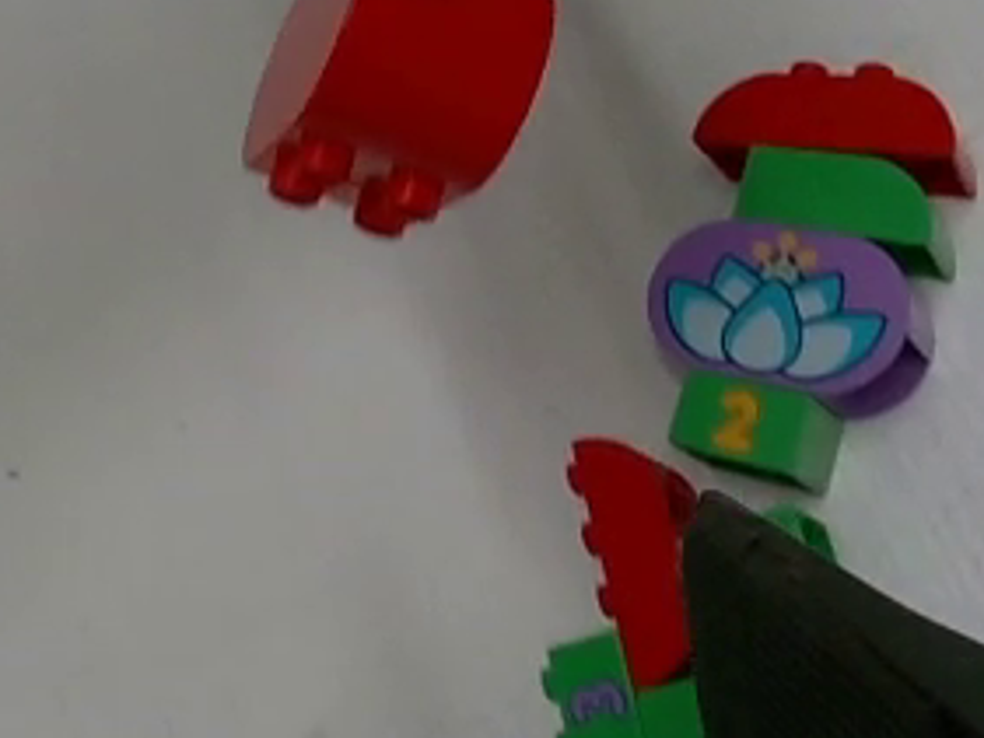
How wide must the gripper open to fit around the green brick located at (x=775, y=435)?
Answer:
My estimate is 0.021 m.
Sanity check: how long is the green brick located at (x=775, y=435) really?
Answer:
Somewhere around 0.039 m.
